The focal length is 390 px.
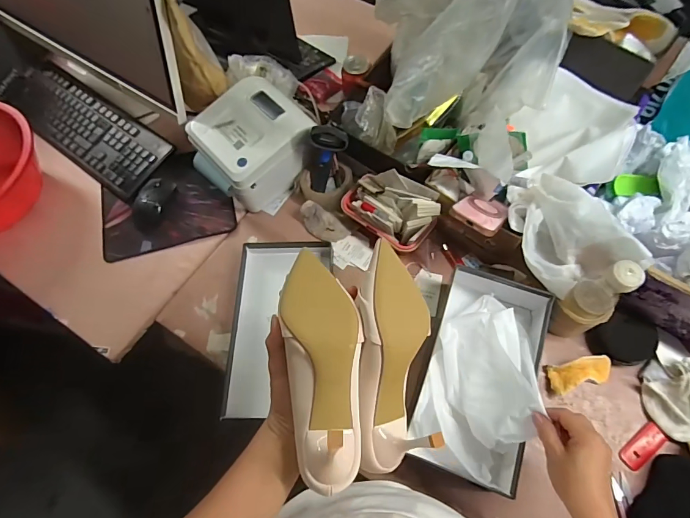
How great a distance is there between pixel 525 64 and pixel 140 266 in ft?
2.469

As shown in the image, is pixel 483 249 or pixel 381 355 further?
pixel 483 249

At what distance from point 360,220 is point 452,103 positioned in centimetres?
26.9

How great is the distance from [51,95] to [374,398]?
1.036 meters

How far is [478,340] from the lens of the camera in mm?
582

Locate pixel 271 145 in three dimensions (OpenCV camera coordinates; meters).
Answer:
(-0.126, -0.195, 0.694)

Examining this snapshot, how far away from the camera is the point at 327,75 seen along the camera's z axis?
0.918 m

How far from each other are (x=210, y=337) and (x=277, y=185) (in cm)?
31.2

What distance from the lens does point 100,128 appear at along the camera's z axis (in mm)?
872

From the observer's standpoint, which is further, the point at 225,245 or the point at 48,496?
the point at 48,496

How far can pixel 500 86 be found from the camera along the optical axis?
640mm

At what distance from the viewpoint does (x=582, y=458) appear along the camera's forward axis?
1.320 ft

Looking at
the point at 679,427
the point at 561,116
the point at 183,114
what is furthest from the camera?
the point at 183,114

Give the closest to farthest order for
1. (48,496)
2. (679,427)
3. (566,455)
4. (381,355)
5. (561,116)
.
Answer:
(381,355), (566,455), (679,427), (561,116), (48,496)

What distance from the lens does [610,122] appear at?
59.8 centimetres

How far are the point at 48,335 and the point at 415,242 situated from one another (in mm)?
1297

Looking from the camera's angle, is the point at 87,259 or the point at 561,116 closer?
the point at 561,116

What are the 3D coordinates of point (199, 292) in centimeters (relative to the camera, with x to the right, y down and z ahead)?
(-26.5, 6.2, 72.3)

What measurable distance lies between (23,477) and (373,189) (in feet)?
4.776

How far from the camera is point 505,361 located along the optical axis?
1.765ft

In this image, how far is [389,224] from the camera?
2.262ft

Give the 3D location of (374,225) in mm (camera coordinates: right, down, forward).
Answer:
(54, -57, 677)

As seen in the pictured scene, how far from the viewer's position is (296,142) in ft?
2.329
